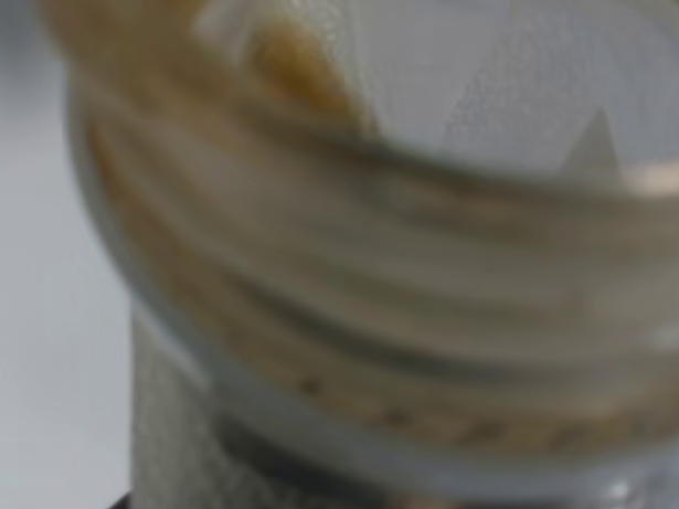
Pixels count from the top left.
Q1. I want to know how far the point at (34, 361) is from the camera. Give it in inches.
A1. 9.1 inches

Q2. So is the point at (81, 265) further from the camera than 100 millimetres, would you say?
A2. yes

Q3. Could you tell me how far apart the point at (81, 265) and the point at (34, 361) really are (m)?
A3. 0.036 metres

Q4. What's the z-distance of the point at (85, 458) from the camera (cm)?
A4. 26.2 centimetres

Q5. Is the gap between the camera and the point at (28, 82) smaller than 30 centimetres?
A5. yes

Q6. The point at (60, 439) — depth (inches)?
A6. 9.8 inches

